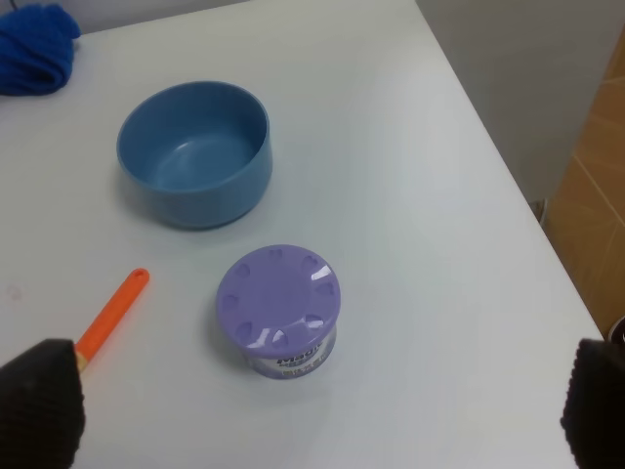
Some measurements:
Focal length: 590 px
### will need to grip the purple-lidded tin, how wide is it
7.5 cm.

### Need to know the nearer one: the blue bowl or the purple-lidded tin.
The purple-lidded tin.

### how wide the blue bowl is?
11.0 cm.

